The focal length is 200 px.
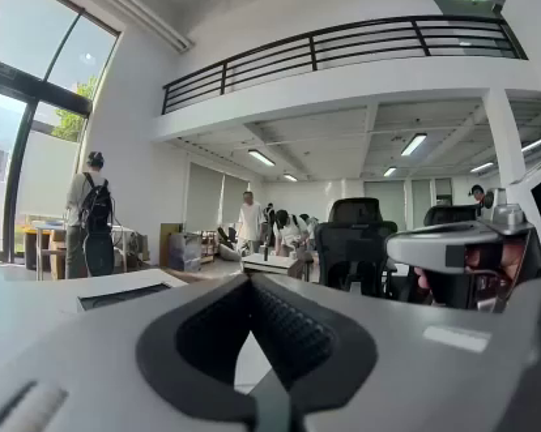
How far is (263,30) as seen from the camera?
2530 mm

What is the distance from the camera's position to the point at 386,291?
58.05 inches

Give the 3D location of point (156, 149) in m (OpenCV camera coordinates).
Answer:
(-2.294, -1.282, 3.401)

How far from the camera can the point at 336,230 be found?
1.190 m

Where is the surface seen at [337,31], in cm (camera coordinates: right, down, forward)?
(108.3, -263.5, 207.7)

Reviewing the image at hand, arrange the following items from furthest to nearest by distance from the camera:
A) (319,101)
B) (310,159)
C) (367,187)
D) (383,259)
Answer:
(367,187) → (310,159) → (319,101) → (383,259)

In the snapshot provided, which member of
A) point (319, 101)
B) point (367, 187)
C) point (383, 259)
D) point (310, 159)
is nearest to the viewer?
point (383, 259)

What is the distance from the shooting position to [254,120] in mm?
2647

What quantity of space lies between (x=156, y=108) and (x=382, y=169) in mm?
6131

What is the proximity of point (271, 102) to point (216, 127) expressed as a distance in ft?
3.366

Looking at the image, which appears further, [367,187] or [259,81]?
[367,187]

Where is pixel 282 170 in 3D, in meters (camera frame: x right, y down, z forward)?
(0.384, -1.361, 5.793)

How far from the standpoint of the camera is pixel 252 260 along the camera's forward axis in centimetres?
248.1

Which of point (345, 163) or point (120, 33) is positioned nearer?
point (120, 33)

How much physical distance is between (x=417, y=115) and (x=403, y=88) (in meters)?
1.278

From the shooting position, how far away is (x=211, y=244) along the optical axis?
5.218 meters

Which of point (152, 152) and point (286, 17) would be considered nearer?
point (286, 17)

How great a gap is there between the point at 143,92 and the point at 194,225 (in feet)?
10.616

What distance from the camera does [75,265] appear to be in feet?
4.712

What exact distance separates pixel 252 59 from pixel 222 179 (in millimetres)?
3523

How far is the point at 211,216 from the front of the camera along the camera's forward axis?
17.244 feet

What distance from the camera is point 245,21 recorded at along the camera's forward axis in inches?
103.46

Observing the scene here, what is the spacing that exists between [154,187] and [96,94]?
2.063m
